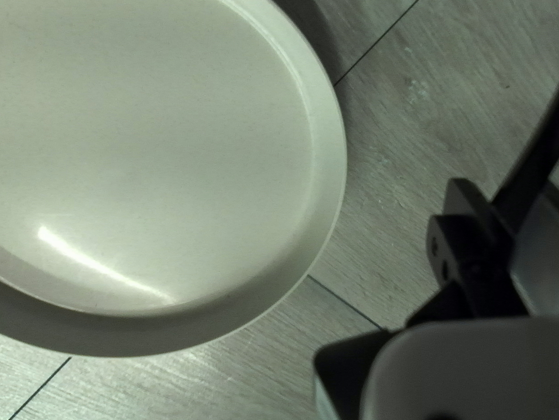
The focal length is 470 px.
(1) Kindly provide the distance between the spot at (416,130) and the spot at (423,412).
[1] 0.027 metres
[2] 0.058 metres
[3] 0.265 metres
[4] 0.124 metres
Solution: [3] 0.265 metres
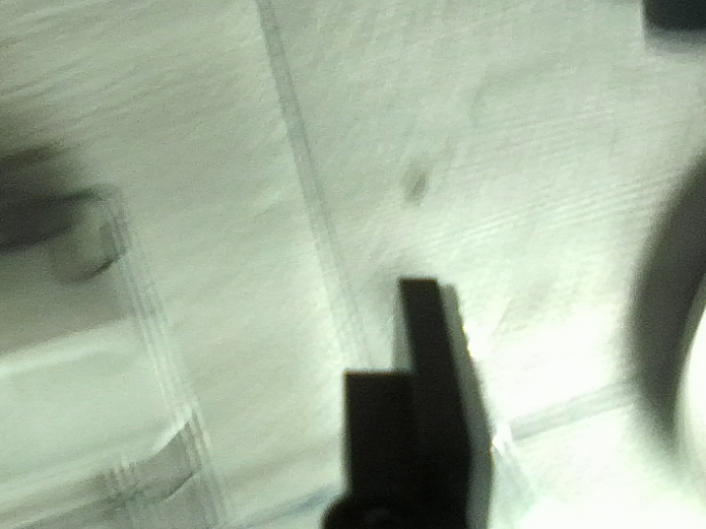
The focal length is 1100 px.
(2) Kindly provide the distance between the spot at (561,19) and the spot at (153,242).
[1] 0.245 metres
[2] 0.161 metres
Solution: [2] 0.161 metres
